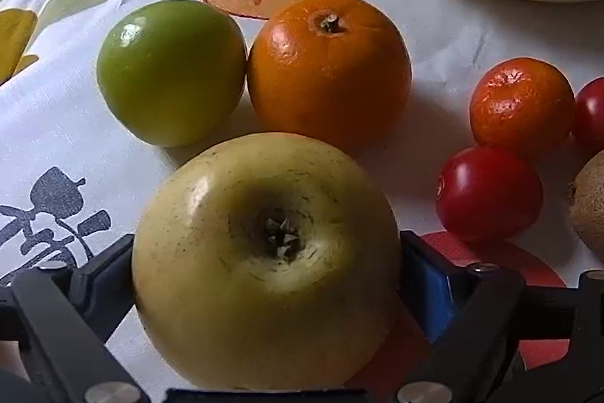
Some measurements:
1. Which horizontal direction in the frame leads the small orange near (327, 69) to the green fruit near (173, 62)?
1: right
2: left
2
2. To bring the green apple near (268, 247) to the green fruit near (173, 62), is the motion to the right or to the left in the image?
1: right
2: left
2
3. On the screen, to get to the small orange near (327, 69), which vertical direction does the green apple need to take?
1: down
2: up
2
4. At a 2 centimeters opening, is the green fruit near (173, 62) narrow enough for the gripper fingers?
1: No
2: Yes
1
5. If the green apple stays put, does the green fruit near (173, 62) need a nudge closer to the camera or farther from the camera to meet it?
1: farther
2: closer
2
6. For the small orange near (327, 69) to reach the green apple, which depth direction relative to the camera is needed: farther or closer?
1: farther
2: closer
2
